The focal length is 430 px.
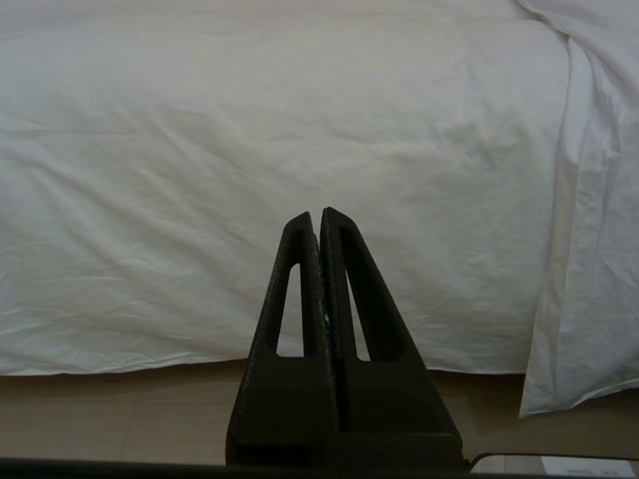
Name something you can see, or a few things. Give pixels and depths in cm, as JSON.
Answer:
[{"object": "floor", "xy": [52, 420], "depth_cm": 74.7}]

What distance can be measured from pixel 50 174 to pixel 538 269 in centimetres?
61.7

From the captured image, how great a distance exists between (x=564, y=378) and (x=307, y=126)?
46.8 centimetres

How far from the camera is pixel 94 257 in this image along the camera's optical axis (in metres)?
0.54

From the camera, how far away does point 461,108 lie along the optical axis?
0.53 m

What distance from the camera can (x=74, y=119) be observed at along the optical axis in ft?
1.62

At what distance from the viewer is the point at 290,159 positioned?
518mm

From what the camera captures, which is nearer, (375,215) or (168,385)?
(375,215)

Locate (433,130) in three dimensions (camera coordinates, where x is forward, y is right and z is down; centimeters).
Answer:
(52.6, 13.2, -12.8)

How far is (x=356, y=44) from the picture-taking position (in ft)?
1.84

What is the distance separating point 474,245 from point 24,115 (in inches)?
22.59

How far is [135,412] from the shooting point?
2.527 ft

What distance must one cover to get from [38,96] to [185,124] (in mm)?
181

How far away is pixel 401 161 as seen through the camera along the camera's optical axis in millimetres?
528

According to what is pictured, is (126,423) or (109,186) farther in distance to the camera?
(126,423)

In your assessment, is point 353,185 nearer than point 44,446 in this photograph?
Yes

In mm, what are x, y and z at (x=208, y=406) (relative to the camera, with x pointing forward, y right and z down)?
(789, -207, 310)

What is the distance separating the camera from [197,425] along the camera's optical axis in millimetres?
764
